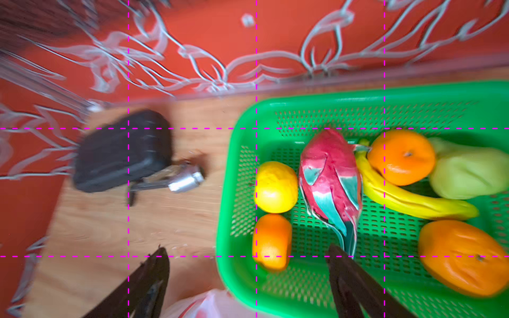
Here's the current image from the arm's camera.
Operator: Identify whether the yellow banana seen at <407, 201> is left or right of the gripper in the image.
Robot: right
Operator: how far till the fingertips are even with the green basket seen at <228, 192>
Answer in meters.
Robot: 0.152 m
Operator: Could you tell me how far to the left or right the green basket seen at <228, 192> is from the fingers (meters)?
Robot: left by 0.033 m
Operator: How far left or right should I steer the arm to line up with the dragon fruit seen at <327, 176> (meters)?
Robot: right by 0.101 m
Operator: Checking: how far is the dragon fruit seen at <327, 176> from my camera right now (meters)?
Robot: 0.234 m
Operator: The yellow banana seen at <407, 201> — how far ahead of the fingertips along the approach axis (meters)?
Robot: 0.128 m
